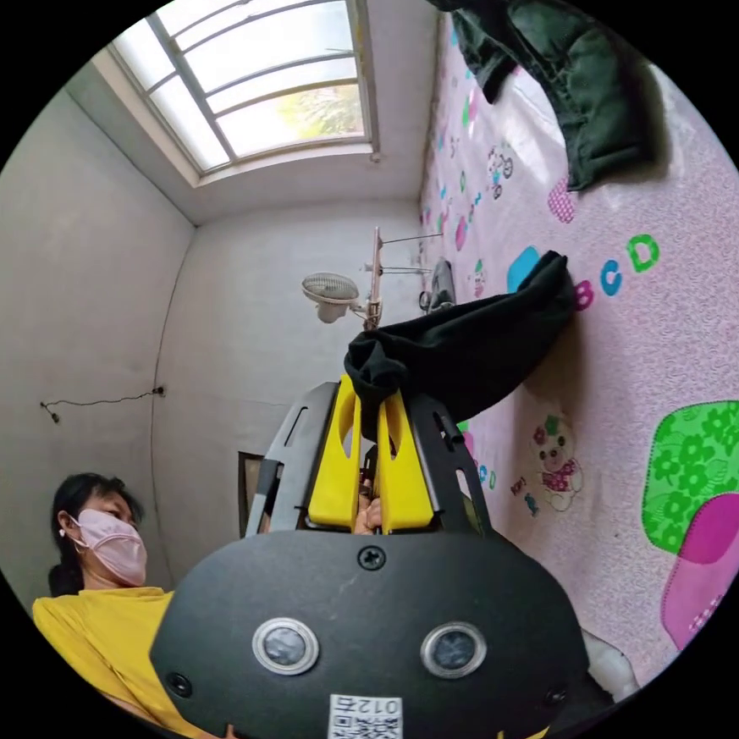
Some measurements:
Q: Depth reading at the surface at x=510, y=405 (centimeters)? A rough figure will do.
A: Roughly 36 cm.
Q: How far away from the viewer does the surface at x=361, y=244 sit (centimeters)? A rough figure will do.
A: Roughly 158 cm.
Q: Measure the surface at x=299, y=435 to the surface at x=361, y=244, straight line. Answer in centimeters. A rough figure will do.
A: Roughly 176 cm.
Q: Need to know the nearer one: the surface at x=541, y=451 or the surface at x=299, y=435.
A: The surface at x=299, y=435.
Q: Please report the distance between the lens and the surface at x=487, y=278. Answer in centimeters. A rough figure will do.
A: Roughly 48 cm.
Q: What distance separates the surface at x=194, y=515 from the surface at x=487, y=278 (centimeters)? A rough figure will do.
A: Roughly 227 cm.
Q: Let me know the depth of the surface at x=211, y=432. Answer in centimeters. A rough figure will do.
A: Roughly 142 cm.
